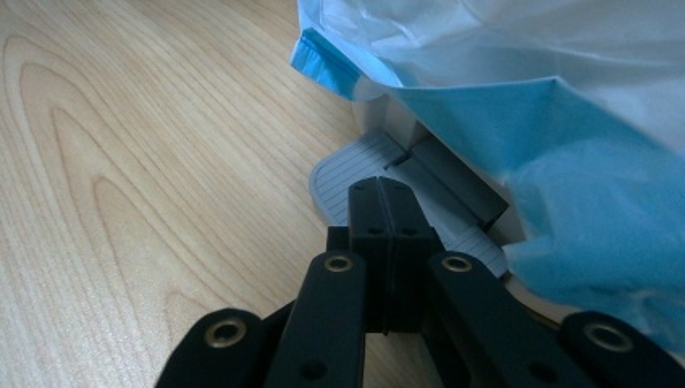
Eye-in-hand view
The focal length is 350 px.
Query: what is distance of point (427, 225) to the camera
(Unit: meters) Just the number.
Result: 0.079
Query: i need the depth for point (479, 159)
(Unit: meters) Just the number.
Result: 0.086
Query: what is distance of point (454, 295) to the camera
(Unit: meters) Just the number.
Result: 0.062
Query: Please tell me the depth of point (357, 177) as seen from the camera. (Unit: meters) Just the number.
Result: 0.120
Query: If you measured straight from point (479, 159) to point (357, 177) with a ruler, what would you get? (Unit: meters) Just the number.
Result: 0.044
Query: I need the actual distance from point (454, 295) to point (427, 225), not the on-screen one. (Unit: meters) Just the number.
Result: 0.020
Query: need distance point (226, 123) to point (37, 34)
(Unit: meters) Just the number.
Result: 0.126
